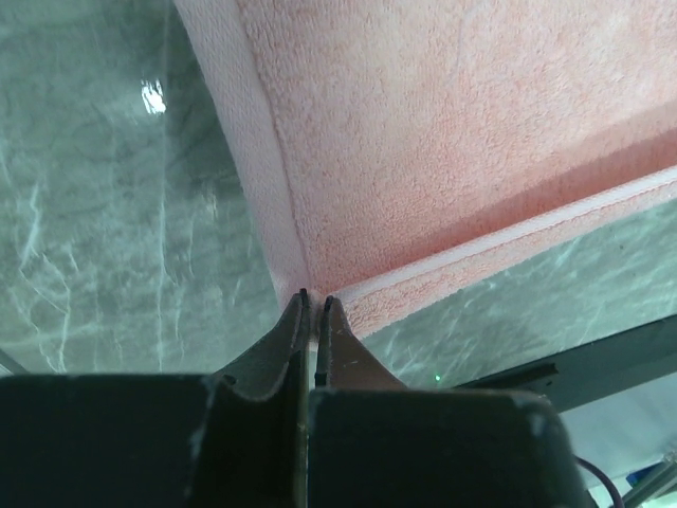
Verify: the spot at [379, 401] has smaller depth from the camera than the spot at [312, 86]. True or false?
true
Verify: the spot at [196, 236] has smaller depth from the camera than the spot at [105, 124]. True or false?
false
Verify: the spot at [277, 262] has smaller depth from the camera than the spot at [266, 143]. True or false?
false
Has the spot at [18, 106] got more than 6 centimetres of space between it and the camera? True or false?
true
How far is the spot at [196, 236] away from the spot at [379, 401], in centimeters?
Approximately 16.2 centimetres.
Give an estimate of the distance between the spot at [266, 143] and the spot at [312, 86]. Use centimeters.
My estimate is 2.6 centimetres.
From the spot at [277, 262], how far is the spot at [105, 124], in centimeters?
I'd say 8.0 centimetres.
